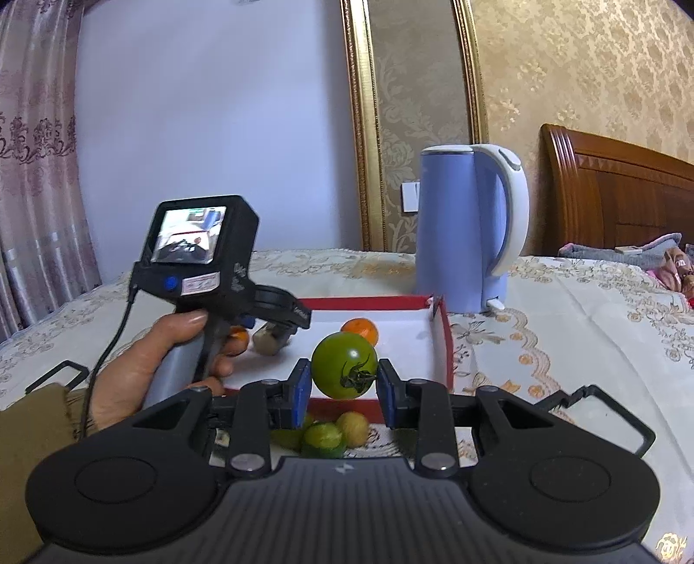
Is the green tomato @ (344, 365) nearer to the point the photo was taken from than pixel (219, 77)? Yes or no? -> Yes.
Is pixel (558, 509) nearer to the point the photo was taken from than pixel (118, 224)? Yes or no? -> Yes.
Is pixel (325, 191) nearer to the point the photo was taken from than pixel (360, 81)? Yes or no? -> No.
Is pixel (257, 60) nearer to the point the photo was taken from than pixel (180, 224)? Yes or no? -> No.
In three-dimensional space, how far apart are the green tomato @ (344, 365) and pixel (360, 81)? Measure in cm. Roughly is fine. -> 94 cm.
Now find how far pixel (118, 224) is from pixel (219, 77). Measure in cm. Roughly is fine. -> 74 cm.
